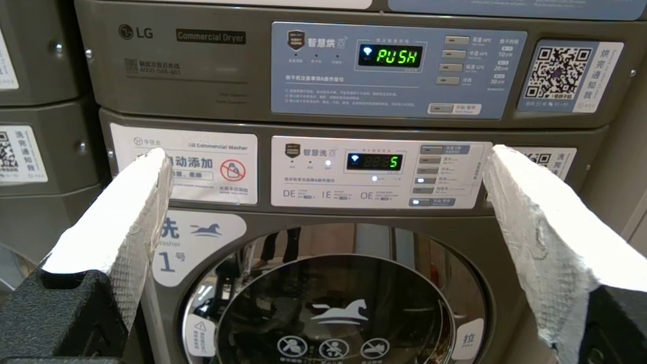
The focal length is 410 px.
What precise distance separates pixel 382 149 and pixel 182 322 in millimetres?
446

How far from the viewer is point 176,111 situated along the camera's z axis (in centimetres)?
48.5

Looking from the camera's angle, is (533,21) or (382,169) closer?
(533,21)

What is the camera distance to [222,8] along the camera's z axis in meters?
0.424

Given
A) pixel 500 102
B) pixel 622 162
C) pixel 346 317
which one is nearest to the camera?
pixel 500 102

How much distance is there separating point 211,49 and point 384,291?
0.453 m

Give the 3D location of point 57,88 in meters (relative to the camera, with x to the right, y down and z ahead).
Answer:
(-0.335, -0.118, 0.497)

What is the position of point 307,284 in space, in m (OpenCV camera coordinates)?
(-0.026, 0.161, 0.656)

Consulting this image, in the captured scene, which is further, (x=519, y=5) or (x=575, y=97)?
(x=575, y=97)

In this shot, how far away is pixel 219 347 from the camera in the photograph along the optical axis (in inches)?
27.83

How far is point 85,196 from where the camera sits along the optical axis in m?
0.581

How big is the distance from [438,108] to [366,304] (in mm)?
354

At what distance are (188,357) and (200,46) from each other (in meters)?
0.555

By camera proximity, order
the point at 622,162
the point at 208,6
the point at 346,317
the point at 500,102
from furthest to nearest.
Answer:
the point at 346,317 → the point at 622,162 → the point at 500,102 → the point at 208,6

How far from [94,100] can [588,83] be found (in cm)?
62.4

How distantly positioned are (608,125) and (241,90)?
47.0 cm

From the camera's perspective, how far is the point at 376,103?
48.6 centimetres

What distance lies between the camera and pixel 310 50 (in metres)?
0.450

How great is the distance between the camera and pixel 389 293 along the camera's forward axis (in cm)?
68.0

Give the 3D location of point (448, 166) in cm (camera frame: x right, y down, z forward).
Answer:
(15.8, -2.1, 54.2)

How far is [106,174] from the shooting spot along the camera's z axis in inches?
23.36

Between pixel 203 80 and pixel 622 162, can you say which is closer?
pixel 203 80

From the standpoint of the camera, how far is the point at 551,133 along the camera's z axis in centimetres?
53.9
